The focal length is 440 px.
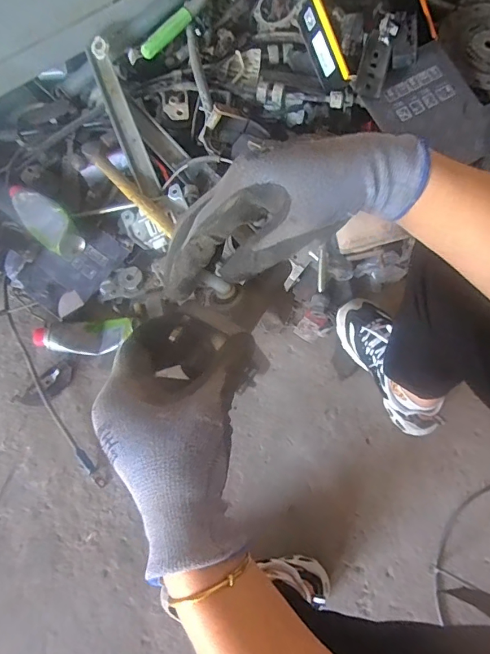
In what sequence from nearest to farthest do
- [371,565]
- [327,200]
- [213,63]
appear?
[327,200]
[371,565]
[213,63]

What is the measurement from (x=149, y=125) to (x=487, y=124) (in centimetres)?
65.7

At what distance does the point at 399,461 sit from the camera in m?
0.78

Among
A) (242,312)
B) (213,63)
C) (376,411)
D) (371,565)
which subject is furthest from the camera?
(213,63)

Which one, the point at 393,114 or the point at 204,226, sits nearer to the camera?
the point at 204,226

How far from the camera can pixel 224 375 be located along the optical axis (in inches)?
10.65

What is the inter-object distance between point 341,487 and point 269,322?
0.33 m

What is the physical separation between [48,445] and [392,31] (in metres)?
0.96

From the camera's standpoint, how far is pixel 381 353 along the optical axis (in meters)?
0.74

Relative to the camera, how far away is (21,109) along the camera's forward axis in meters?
0.97

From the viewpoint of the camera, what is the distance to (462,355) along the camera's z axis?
43.2cm

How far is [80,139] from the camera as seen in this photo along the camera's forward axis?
935 mm

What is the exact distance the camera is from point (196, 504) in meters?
0.23

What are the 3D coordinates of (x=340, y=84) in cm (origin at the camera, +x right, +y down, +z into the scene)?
(18.1, -45.8, 83.1)

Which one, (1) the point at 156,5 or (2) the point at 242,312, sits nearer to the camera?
(2) the point at 242,312

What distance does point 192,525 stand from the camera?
22.5 centimetres

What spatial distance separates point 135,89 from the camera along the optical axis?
93.8 cm

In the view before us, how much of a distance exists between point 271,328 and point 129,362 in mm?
595

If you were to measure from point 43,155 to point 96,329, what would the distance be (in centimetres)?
39.7

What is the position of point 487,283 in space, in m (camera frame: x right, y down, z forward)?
(0.178, -0.032, 0.322)

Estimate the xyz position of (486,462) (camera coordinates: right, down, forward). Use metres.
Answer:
(0.427, 0.240, 0.777)

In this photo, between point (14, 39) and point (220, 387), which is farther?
point (14, 39)

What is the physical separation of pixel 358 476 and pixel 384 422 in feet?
0.36
